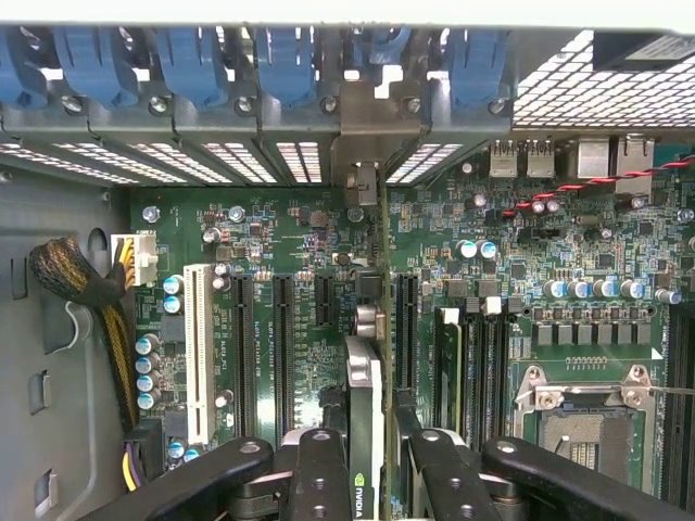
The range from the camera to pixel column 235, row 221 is 21.1 cm.
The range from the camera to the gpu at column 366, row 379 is 13.7 cm.
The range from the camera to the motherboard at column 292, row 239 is 21.3 cm.
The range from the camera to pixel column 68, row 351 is 17.2 cm.
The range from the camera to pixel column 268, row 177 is 18.0 cm.
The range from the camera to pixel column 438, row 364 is 21.4 cm.
